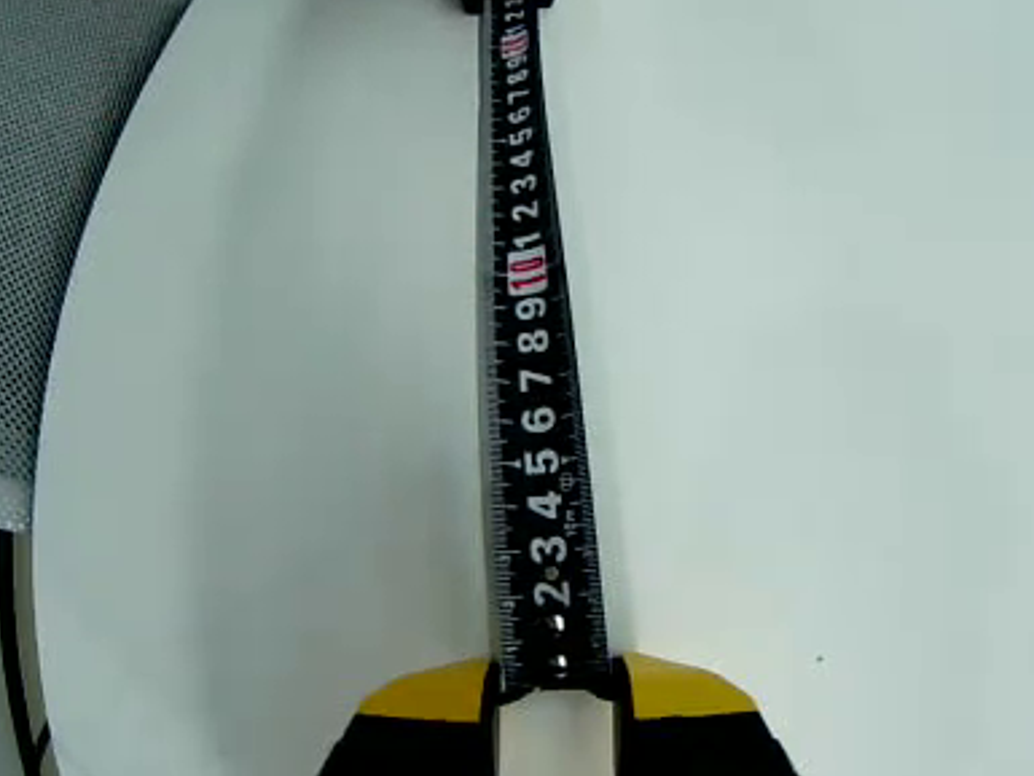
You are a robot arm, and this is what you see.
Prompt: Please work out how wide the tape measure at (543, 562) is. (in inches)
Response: 0.9 inches

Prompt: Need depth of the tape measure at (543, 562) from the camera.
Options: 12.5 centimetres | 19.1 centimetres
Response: 12.5 centimetres

